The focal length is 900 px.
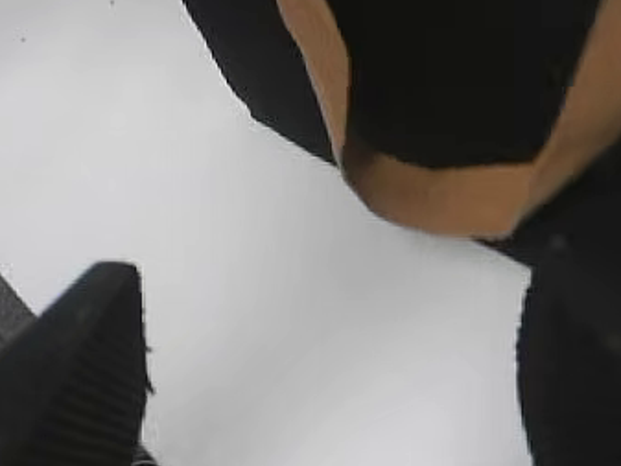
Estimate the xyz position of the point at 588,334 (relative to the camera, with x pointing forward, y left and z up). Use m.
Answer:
(0.096, -0.029, -0.011)

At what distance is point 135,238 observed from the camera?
43.4cm

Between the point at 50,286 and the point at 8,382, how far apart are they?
36.5cm

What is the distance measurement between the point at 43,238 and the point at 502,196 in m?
0.245

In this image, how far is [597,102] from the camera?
25.5 centimetres

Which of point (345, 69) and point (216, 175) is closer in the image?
point (345, 69)

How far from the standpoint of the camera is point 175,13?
18.12 inches

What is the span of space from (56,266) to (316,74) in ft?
0.591

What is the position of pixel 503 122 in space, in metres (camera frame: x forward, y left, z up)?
(0.292, -0.063, 0.036)

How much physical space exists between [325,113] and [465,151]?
0.205 ft

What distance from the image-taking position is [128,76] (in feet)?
1.511

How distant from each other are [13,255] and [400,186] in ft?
0.710

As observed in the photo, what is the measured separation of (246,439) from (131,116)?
0.168 m

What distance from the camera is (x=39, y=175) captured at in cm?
46.2

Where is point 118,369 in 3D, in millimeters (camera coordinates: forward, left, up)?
(110, 23, -16)

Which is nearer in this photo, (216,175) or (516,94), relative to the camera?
(516,94)

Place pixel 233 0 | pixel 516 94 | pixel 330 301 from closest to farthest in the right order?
pixel 516 94
pixel 233 0
pixel 330 301

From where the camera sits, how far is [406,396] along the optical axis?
37.3 cm

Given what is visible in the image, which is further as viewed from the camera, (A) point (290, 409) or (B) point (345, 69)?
(A) point (290, 409)

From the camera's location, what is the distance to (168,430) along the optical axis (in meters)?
0.404

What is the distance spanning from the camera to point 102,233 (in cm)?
44.1

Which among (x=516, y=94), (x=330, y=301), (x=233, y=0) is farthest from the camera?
(x=330, y=301)

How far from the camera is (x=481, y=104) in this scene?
0.293 metres
